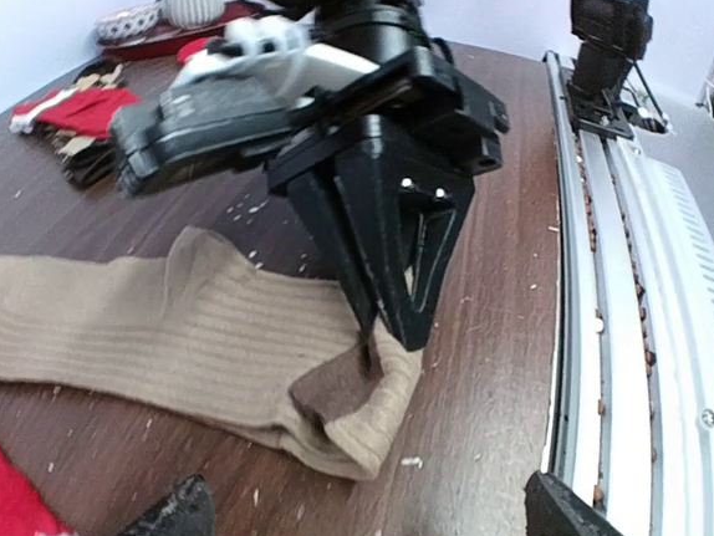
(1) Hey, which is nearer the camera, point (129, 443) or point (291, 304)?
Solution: point (129, 443)
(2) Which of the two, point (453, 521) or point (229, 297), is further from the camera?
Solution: point (229, 297)
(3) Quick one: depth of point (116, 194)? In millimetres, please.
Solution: 267mm
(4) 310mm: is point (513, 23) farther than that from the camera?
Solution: yes
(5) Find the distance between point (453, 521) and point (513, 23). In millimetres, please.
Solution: 678mm
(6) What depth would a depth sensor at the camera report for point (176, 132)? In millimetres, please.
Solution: 99mm
